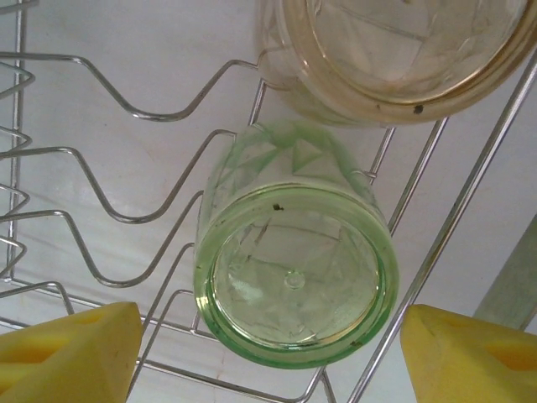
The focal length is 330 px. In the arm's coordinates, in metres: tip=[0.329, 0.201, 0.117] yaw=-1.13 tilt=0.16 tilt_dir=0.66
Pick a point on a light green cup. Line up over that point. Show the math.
Light green cup: pixel (294, 281)
Where the gripper would land: (271, 319)
Offset right in the picture ≈ 0.006 m
Offset up in the picture ≈ 0.013 m
Picture right, in the arm's axes = (cos(yaw), sin(yaw)) = (cos(-1.13), sin(-1.13)) = (0.427, -0.904)
Picture up, in the arm's axes = (-sin(yaw), cos(yaw)) = (0.904, 0.427)
Move = offset right × picture right + offset up × picture up = 0.006 × (0.427, -0.904) + 0.013 × (0.904, 0.427) = (0.014, 0.000) m
Goal = tip + move = (0.329, 0.201) + (0.014, 0.000) = (0.343, 0.201) m
Distance to move = √(0.014² + 0.000²) = 0.014 m
Lined up before moving (within 0.02 m)? 0.014 < 0.02, so yes
